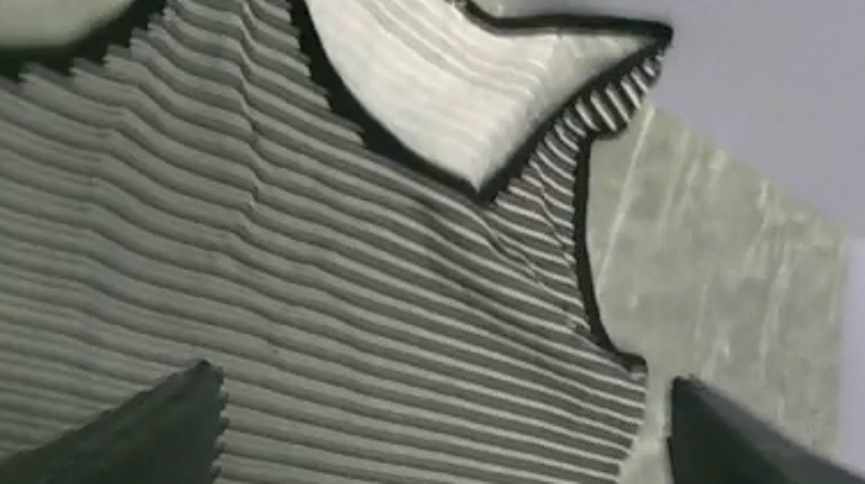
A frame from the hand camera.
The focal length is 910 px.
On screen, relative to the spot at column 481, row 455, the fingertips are higher.
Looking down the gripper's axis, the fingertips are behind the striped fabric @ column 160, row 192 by 16 cm.
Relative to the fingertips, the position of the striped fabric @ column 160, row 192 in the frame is higher.
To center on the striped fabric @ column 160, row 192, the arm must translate left.
